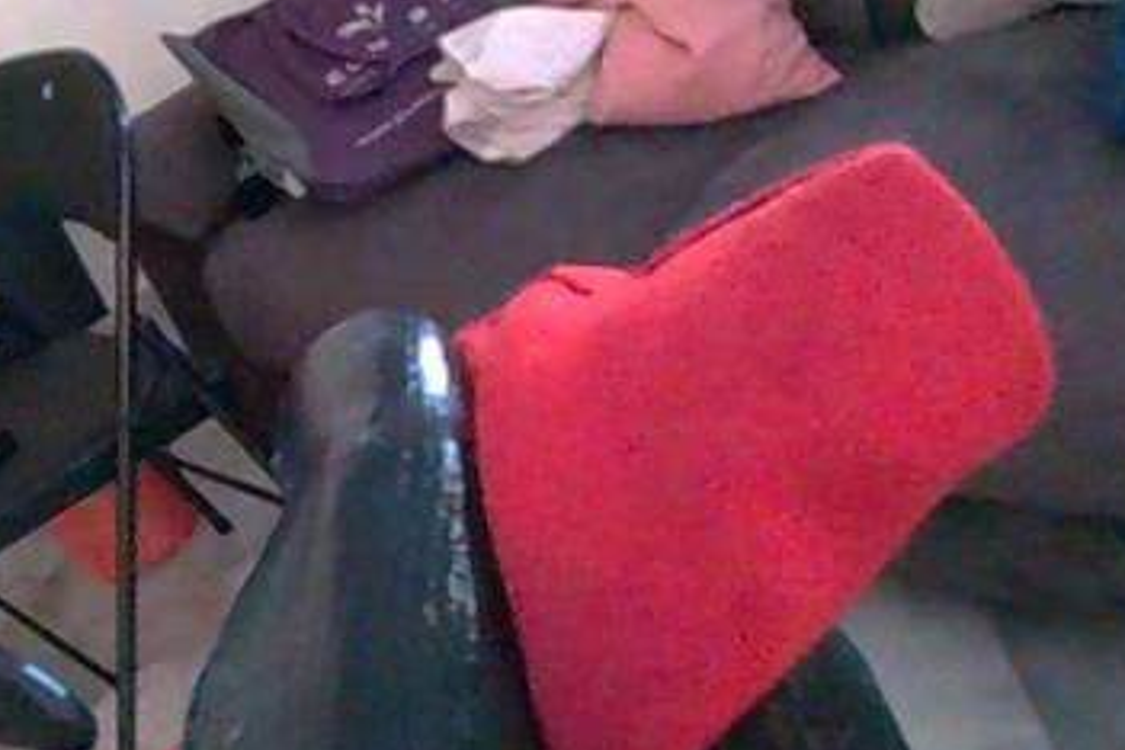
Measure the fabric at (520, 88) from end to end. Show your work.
Physical size ≈ 12.5 cm
Edges: (520, 8), (520, 161)
Size in pixels = 161 - 8 = 153 px
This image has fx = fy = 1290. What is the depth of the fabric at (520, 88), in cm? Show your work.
Depth = focal length * physical size / size in pixels = 1290 * 12.5 / 153 = 105.4 cm
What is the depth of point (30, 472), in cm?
104.2
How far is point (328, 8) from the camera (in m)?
1.198
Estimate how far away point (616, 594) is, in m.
0.061
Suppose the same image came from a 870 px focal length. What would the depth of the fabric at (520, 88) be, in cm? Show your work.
Depth = focal length * physical size / size in pixels = 870 * 12.5 / 153 = 71.1 cm
